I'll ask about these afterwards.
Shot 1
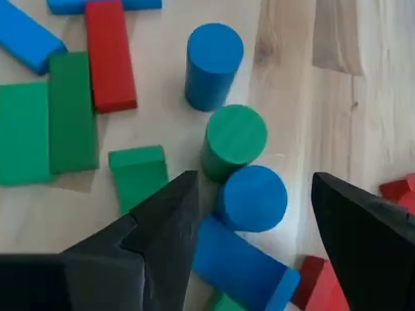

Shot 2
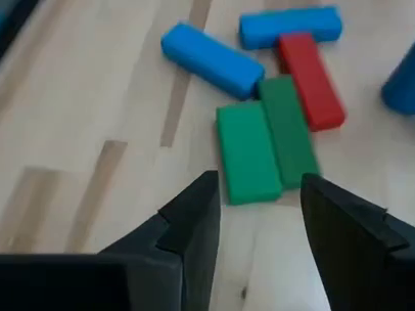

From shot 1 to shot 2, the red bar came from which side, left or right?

Left

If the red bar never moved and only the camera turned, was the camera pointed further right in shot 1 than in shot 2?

Yes

